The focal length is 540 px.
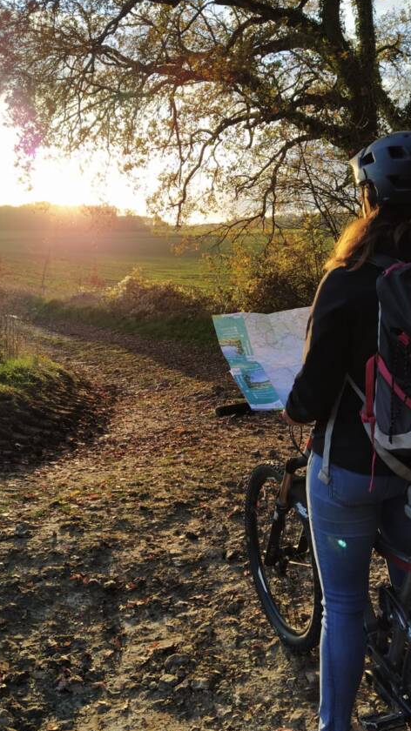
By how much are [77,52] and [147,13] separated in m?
1.72

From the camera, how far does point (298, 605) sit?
342cm

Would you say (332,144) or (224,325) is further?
(332,144)

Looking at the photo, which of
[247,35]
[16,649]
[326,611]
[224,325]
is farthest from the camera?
[247,35]

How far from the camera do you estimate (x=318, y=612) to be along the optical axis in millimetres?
2766

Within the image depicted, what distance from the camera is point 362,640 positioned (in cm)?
205

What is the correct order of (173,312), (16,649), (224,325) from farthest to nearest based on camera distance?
(173,312) > (16,649) > (224,325)

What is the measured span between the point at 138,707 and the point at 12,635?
101 centimetres

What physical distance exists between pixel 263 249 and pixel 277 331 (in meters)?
12.2

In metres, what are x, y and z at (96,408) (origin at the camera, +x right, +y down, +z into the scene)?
(-1.89, 0.75, 9.35)

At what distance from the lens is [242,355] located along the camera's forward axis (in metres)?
2.44

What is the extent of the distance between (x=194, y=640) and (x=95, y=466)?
11.8 ft

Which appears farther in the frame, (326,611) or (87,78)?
(87,78)

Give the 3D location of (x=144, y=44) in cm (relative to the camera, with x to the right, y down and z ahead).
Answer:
(-130, -680, 1157)

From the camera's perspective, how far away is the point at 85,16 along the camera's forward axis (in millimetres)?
11715

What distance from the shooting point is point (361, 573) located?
2.00 metres

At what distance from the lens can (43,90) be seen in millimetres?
12524

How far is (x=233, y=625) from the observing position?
347 cm

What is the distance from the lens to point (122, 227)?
7229 centimetres

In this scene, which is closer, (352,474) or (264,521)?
(352,474)

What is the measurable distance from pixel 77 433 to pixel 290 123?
8.44 meters

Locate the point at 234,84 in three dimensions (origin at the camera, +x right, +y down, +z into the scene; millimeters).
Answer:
(602, -5798, 11273)

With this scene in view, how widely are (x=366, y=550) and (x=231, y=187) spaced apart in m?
12.7
